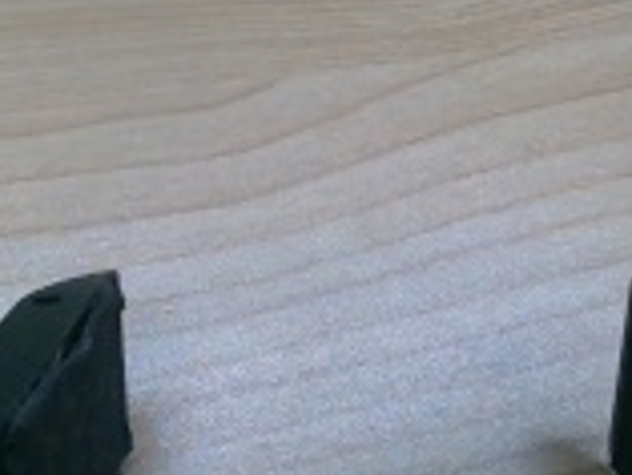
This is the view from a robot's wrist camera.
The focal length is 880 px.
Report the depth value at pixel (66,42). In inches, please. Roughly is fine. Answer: It's roughly 6 in from the lens.
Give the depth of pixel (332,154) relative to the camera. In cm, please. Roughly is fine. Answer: I'd say 14 cm.
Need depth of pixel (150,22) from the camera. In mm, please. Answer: The camera is 148 mm from pixel (150,22).
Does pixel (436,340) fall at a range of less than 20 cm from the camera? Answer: yes
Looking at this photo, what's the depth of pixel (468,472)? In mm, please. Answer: About 108 mm.
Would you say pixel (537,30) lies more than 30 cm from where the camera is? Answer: no
